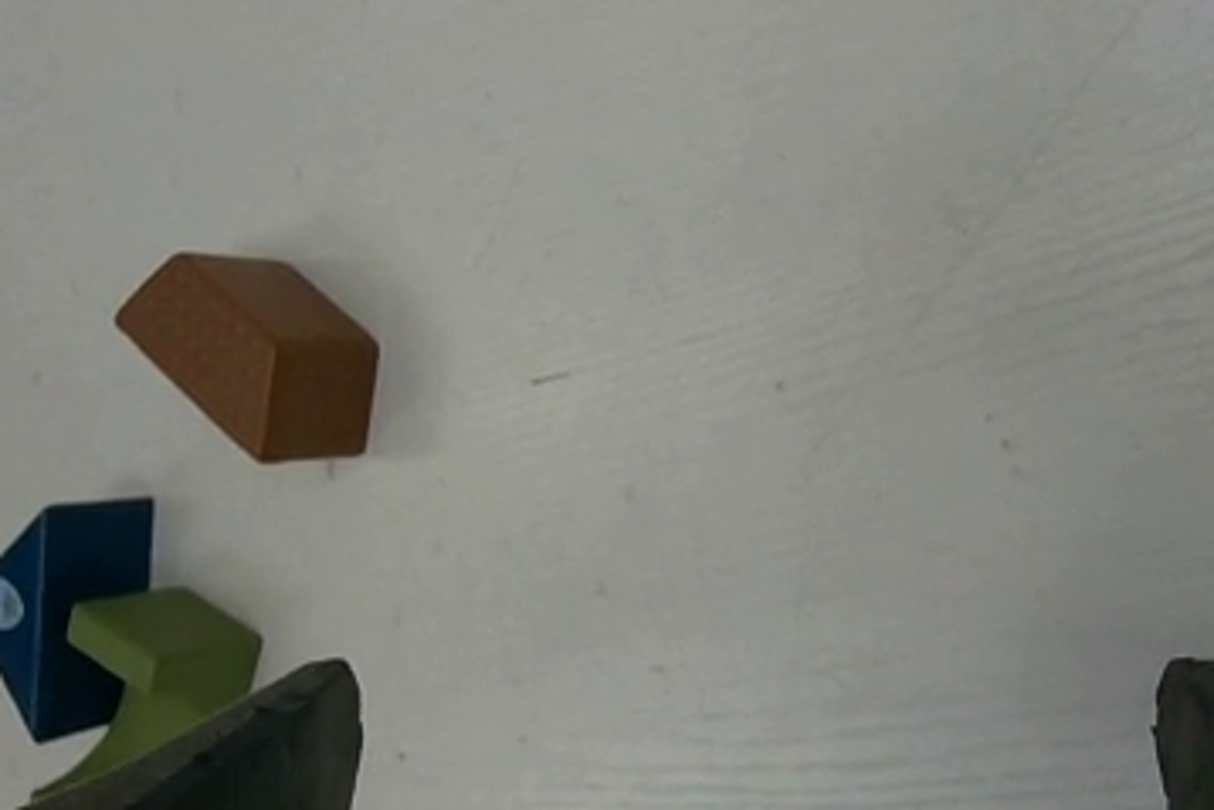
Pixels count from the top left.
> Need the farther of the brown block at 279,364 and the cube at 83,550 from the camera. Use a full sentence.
Of the brown block at 279,364 and the cube at 83,550, the one with the larger depth is the cube.
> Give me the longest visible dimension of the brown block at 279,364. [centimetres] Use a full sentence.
Along its longest axis, the brown block at 279,364 measures 5.4 centimetres.
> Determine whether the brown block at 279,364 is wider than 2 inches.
No
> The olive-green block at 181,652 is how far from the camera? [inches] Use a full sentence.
Looking through the camera, the olive-green block at 181,652 is about 11.5 inches away.
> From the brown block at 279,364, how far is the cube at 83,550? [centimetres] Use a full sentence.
Between the brown block at 279,364 and the cube at 83,550, the distance is 8.4 centimetres.
